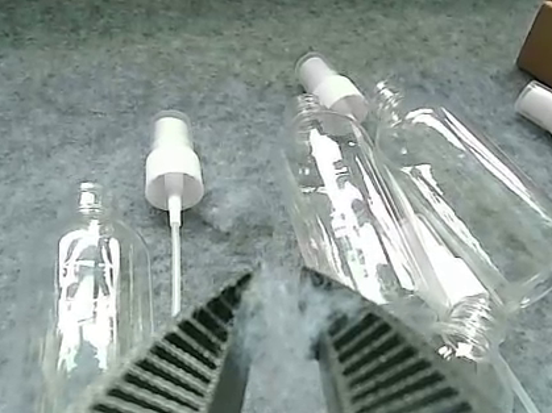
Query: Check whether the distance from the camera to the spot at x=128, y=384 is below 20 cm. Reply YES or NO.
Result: YES.
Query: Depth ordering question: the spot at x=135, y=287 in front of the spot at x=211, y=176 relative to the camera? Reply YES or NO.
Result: YES.
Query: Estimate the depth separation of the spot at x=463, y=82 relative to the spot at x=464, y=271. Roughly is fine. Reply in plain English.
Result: The depth offset of the spot at x=463, y=82 relative to the spot at x=464, y=271 is 9 cm.
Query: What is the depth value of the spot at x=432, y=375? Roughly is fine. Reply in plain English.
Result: The camera is separated from the spot at x=432, y=375 by 9 cm.
